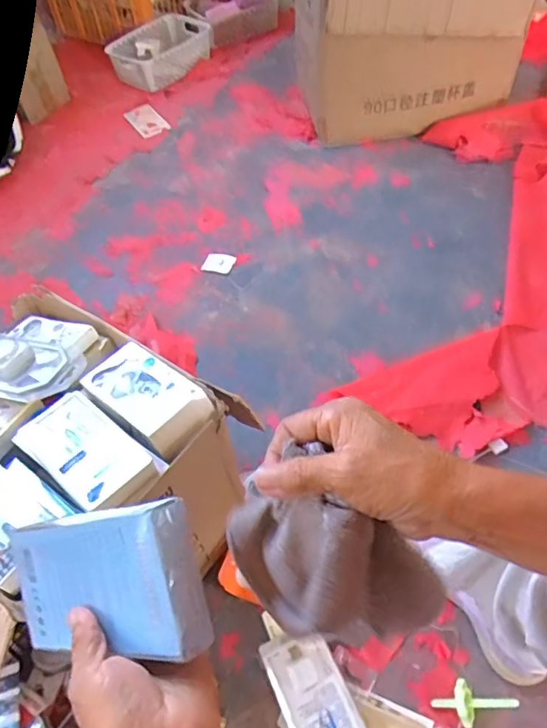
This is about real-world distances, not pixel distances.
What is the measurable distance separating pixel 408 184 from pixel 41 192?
0.890 meters

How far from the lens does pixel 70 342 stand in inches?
27.14

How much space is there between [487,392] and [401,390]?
141 mm

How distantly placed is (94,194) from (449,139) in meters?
0.870

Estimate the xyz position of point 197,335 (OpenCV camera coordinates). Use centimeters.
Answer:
(-14.4, -5.5, 103.3)

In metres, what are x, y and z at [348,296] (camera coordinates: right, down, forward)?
(0.147, -0.132, 1.069)

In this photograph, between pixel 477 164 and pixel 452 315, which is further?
pixel 477 164

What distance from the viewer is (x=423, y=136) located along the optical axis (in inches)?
53.50

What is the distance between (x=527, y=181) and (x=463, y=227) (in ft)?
0.746

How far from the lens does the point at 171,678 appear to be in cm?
30.1

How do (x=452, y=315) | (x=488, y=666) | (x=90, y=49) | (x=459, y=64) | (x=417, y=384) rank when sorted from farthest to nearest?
(x=90, y=49) > (x=459, y=64) > (x=452, y=315) > (x=417, y=384) > (x=488, y=666)

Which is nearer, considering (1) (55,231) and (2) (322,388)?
(2) (322,388)

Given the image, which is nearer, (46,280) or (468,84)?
(46,280)

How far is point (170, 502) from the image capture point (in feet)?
1.025

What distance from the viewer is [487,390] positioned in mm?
909

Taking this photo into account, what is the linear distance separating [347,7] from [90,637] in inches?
49.10

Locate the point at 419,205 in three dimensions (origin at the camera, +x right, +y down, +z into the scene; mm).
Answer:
(319, -347, 1198)

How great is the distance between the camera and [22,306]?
77.7 cm

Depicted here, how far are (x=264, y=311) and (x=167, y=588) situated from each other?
31.78 inches

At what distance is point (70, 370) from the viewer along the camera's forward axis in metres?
0.641

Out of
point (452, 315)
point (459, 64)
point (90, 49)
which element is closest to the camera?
point (452, 315)

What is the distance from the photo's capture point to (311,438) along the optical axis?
1.044 ft

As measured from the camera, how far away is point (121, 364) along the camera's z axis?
64.5cm
